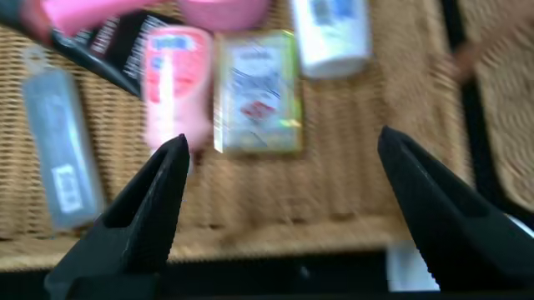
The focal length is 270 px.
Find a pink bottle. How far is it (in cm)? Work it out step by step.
Pixel: (178, 46)
Opposite edges: (143, 89), (209, 89)
Size in pixels = 209 - 143 = 66 px
Real size ≈ 4.8 cm
Depth = focal length * real size / size in pixels = 270 * 4.8 / 66 = 19.6 cm
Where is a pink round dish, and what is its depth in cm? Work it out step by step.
Pixel: (214, 15)
Opposite edges: (183, 15), (264, 15)
Size in pixels = 264 - 183 = 81 px
Real size ≈ 6.3 cm
Depth = focal length * real size / size in pixels = 270 * 6.3 / 81 = 21.0 cm
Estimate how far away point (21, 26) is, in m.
0.196
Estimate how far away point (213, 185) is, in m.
0.214
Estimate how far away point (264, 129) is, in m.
0.201
